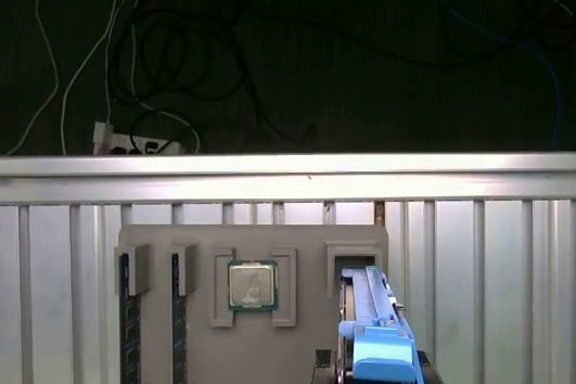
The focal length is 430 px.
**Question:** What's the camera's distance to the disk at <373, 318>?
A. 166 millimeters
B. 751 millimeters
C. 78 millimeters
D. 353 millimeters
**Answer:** A. 166 millimeters

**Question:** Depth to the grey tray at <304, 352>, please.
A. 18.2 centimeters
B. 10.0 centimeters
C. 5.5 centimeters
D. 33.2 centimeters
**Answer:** D. 33.2 centimeters

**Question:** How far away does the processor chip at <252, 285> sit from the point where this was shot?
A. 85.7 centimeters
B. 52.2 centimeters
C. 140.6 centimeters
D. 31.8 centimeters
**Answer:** D. 31.8 centimeters

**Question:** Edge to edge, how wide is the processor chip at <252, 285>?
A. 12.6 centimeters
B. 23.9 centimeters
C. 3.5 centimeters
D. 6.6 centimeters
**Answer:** C. 3.5 centimeters

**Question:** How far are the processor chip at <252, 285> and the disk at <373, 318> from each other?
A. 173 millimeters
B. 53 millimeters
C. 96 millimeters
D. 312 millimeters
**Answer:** A. 173 millimeters

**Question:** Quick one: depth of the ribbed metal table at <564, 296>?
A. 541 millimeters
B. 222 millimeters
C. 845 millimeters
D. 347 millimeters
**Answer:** D. 347 millimeters

